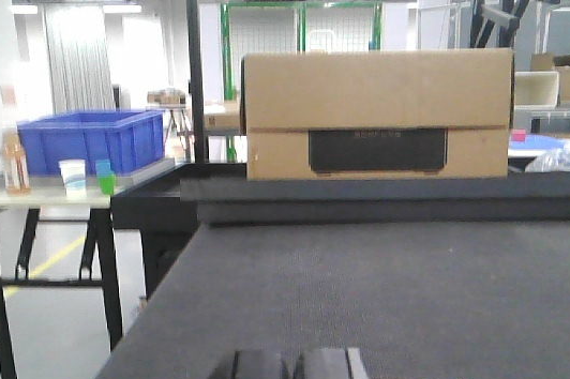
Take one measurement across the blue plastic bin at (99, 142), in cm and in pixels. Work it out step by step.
Actual size ≈ 43.4 cm
Edges: (23, 144), (163, 141)
Apparent size = √((163 - 23)² + (144 - 141)²) = 140 px
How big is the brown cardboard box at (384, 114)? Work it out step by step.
Actual size ≈ 45.6 cm
Edges: (245, 118), (509, 112)
Apparent size = √((509 - 245)² + (118 - 112)²) = 264 px
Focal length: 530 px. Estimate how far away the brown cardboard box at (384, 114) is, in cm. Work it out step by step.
Distance = focal length × actual size / apparent size = 530 × 45.6 / 264 = 91.5 cm
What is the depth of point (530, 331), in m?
0.527
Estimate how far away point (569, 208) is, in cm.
92.3
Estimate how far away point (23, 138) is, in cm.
145.9
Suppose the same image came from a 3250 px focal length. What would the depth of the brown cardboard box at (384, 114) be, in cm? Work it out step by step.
Distance = focal length × actual size / apparent size = 3250 × 45.6 / 264 = 561.4 cm
